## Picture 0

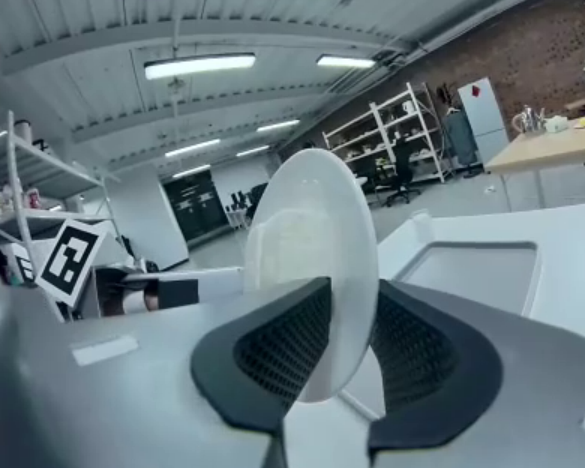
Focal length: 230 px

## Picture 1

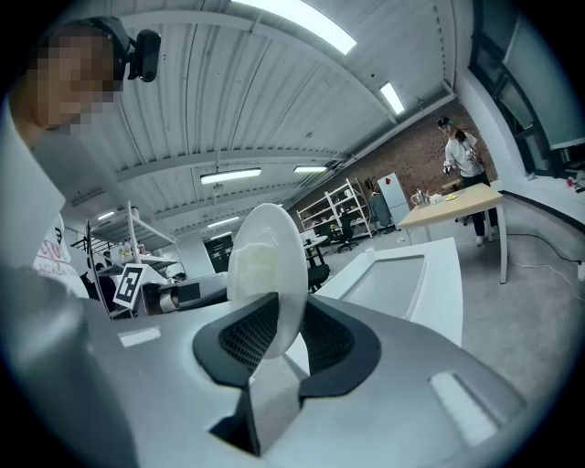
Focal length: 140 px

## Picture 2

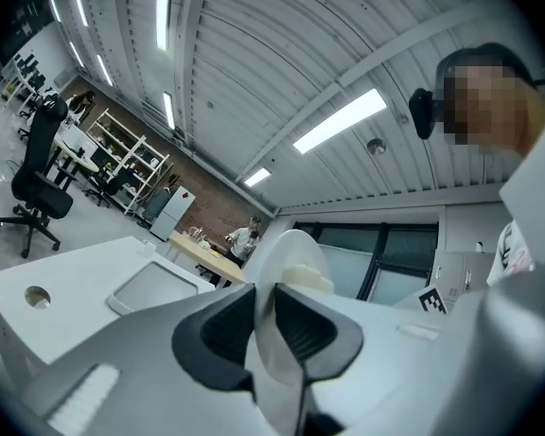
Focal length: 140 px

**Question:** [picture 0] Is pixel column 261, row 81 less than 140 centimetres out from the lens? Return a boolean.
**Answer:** false

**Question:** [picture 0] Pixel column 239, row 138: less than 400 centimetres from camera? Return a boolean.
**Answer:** false

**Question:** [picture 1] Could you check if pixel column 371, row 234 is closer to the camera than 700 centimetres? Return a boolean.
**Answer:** true

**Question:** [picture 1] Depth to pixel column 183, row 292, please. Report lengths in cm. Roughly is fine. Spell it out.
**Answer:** thirteen centimetres

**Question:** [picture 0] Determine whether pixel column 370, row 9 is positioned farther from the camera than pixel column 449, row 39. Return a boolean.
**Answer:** false

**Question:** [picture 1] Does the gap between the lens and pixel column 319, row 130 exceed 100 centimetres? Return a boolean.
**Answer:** true

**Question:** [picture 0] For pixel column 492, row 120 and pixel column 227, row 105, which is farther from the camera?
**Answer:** pixel column 227, row 105

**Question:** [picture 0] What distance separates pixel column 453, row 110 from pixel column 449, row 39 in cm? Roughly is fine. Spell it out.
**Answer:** one hundred twenty-three centimetres

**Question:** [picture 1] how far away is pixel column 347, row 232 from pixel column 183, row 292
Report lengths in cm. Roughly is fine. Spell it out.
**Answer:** four hundred four centimetres

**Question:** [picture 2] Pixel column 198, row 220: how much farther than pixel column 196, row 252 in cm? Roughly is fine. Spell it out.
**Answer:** two hundred fifty-three centimetres

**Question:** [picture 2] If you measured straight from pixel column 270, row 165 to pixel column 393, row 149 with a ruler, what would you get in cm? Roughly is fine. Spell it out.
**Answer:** two hundred twenty-three centimetres

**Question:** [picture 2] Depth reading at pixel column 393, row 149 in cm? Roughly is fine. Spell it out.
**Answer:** one hundred thirty-one centimetres

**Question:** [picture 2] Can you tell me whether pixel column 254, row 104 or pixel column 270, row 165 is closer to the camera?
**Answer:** pixel column 254, row 104

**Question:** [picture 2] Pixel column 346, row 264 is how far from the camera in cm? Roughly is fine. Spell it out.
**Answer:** two hundred forty-one centimetres

